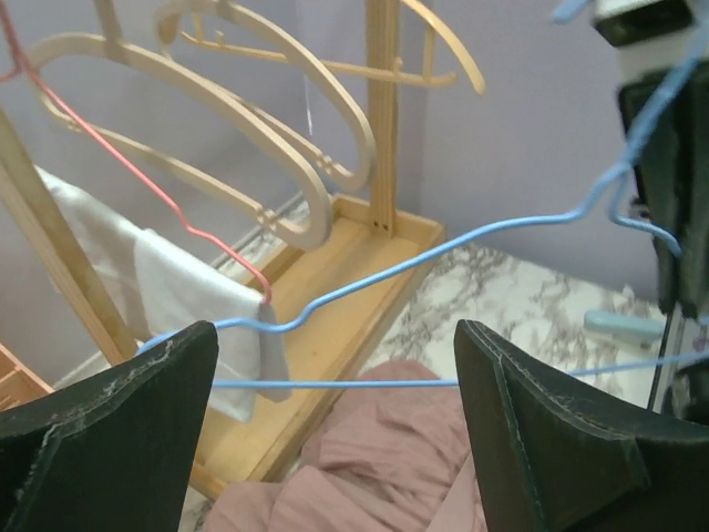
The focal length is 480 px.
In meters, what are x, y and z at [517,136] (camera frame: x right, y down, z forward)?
(0.271, -0.213, 0.789)

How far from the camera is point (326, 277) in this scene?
33.21 inches

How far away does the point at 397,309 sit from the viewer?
0.765 meters

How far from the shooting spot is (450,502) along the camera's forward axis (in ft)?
1.486

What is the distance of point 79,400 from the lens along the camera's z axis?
3.35 inches

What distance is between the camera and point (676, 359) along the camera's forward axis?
684mm

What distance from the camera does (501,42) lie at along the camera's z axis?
0.716m

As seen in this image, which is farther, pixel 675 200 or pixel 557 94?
pixel 557 94

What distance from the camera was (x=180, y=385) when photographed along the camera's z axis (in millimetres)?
115

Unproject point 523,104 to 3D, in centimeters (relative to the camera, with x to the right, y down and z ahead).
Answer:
(26.7, -25.4, 75.2)

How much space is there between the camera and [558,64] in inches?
27.20

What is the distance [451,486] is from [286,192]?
71.4cm

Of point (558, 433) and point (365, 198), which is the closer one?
point (558, 433)

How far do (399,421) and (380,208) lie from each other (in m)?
0.436

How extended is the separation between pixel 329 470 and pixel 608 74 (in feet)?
2.110

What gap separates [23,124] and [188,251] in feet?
1.085

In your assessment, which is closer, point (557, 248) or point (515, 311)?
point (515, 311)

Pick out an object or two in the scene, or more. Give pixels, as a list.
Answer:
- blue wire hanger (353, 385)
